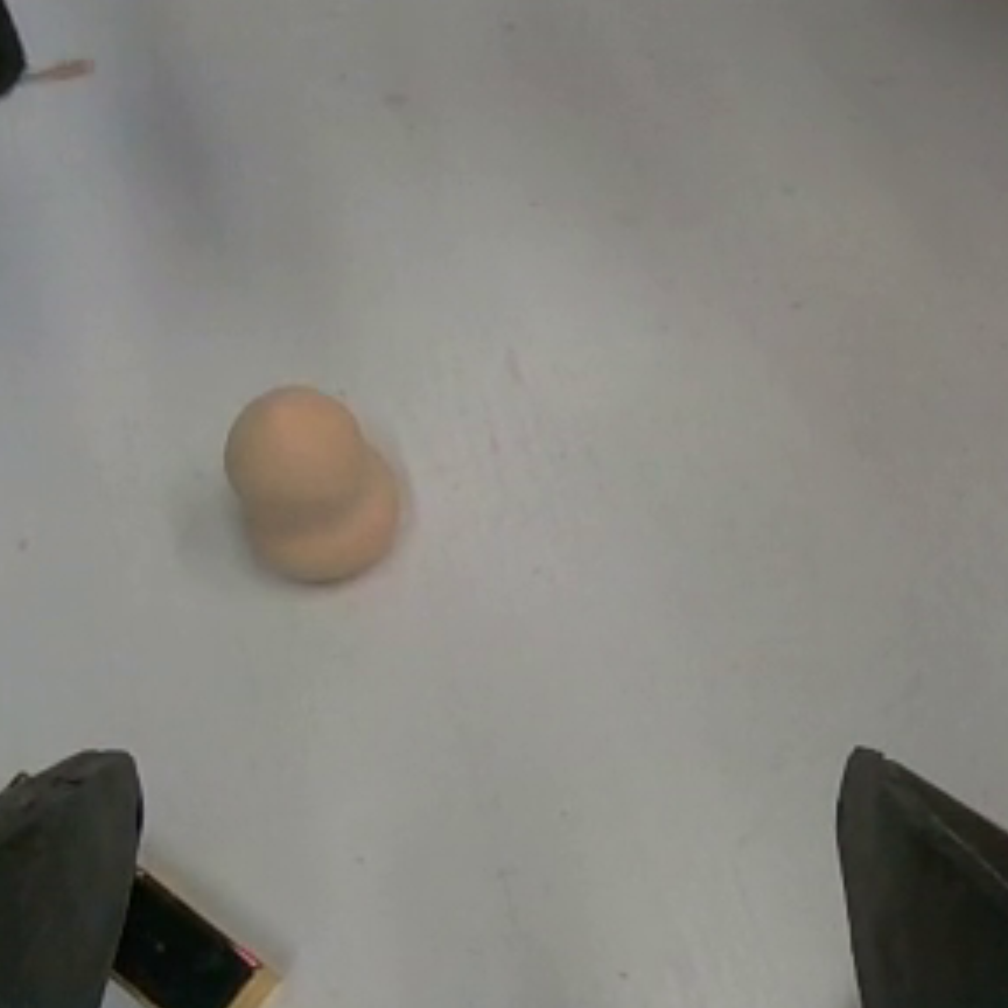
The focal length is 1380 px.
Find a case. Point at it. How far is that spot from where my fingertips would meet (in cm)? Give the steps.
Where the fingertips would meet: at (485, 793), depth ≈ 14.9 cm
Case: at (190, 974), depth ≈ 29.9 cm
Ahead = object depth − fingertip depth = 29.9 − 14.9 = 15.0 cm
Right of the fingertips ≈ -7.1 cm
Down from the fingertips ≈ 5.6 cm
Straight-line distance = √(ahead² + right² + down²) = √(15.0² + (-7.1)² + 5.6²) = 17.5 cm
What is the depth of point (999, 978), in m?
0.102
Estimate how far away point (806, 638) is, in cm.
35.1
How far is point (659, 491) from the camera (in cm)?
36.7
